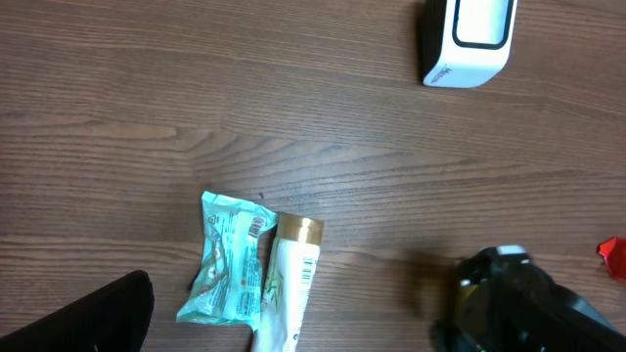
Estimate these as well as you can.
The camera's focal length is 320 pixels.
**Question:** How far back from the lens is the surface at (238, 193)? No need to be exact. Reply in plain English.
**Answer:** Maybe 0.35 m.

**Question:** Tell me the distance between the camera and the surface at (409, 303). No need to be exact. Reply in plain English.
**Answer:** I'd estimate 0.38 m.

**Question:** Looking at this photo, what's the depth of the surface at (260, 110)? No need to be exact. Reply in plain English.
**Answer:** About 0.36 m from the camera.

